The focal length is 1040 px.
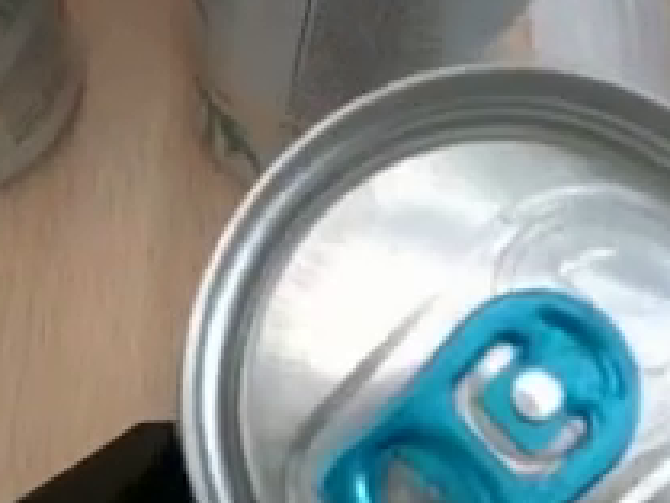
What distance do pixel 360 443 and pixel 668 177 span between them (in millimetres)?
34

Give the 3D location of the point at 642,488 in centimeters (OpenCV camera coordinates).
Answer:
(2.4, 1.9, 8.0)

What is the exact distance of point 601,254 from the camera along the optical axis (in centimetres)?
8.5

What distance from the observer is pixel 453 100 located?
0.288 ft

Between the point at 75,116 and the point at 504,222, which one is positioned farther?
the point at 75,116

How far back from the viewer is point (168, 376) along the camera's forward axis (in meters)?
0.199

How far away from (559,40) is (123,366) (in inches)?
6.14

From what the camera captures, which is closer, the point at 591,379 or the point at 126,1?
the point at 591,379

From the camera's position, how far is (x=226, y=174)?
212mm

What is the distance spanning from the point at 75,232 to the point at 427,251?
0.133m

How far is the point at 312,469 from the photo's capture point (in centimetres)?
8.2

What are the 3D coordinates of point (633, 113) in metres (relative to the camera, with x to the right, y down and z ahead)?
(0.025, -0.011, 0.086)

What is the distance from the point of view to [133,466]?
0.094 m

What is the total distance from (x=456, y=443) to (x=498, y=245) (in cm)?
1.8

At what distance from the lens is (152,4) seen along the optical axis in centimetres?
22.2

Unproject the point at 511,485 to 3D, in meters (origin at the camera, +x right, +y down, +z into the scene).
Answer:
(0.013, 0.017, 0.076)

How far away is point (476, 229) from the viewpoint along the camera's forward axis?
0.086 m

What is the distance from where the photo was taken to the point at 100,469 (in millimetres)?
93

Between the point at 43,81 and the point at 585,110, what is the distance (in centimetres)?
12.3

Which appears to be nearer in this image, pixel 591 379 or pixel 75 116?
pixel 591 379
